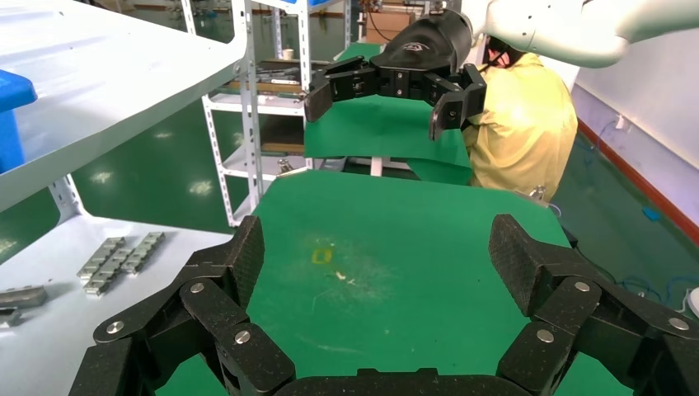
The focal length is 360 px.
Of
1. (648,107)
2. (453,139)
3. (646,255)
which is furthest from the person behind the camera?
(648,107)

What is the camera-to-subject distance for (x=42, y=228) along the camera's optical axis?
2027 millimetres

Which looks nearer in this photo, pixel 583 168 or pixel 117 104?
pixel 117 104

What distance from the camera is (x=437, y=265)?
23.95 inches

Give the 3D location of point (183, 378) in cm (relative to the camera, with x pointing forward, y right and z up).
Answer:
(42.5, -19.9, -21.0)

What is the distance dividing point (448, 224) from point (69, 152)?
599mm

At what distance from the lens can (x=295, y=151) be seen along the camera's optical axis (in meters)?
2.076

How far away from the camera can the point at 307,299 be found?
0.533 meters

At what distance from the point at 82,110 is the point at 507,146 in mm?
1480

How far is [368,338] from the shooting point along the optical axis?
48.0 cm

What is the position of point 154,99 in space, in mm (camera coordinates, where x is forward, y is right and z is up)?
(449, -247, 130)

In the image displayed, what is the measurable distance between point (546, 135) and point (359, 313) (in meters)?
1.336

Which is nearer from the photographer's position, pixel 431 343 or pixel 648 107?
pixel 431 343

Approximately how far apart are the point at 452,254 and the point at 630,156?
3.298 meters

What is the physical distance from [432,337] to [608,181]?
322.4 cm

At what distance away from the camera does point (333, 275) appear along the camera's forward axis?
57.9 cm

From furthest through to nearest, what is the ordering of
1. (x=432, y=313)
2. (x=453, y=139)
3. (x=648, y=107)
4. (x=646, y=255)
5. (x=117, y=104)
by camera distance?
(x=648, y=107)
(x=646, y=255)
(x=453, y=139)
(x=432, y=313)
(x=117, y=104)

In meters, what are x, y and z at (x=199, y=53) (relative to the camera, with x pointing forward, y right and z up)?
(0.575, -0.243, 0.241)

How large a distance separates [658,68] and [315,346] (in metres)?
3.711

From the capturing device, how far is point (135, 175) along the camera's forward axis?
2.588 m

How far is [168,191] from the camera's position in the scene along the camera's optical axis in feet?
7.991

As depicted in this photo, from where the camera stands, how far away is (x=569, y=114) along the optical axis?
1511 millimetres

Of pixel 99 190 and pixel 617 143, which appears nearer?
pixel 99 190
